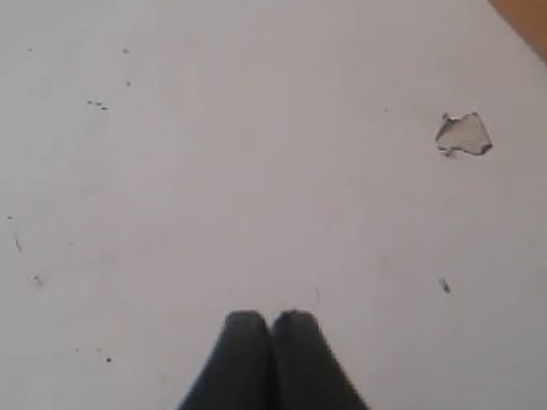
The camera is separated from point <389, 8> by 35.0 cm.
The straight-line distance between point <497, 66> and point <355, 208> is 9.9 cm.
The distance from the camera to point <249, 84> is 31.7 cm.
